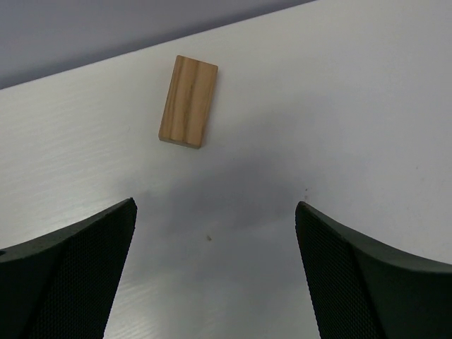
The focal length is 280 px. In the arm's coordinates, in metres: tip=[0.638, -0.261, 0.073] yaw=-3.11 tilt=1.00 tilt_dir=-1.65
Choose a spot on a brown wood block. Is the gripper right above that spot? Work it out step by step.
Brown wood block: pixel (191, 93)
Going straight down, the gripper lands at: (205, 203)
Gap right in the image ≈ -0.013 m
Gap up in the image ≈ 0.075 m
Image right, in the arm's axes = (cos(yaw), sin(yaw)) = (cos(-3.11), sin(-3.11)) = (-1.000, -0.032)
Image up, in the arm's axes = (-sin(yaw), cos(yaw)) = (0.032, -1.000)
Move = gap right × image right + gap up × image up = -0.013 × (-1.000, -0.032) + 0.075 × (0.032, -1.000) = (0.015, -0.075) m
Goal = tip + move = (0.638, -0.261) + (0.015, -0.075) = (0.653, -0.336) m
Distance to move = √(0.015² + (-0.075)²) = 0.076 m
Lined up (within 0.02 m)? 0.076 ≥ 0.02, so no
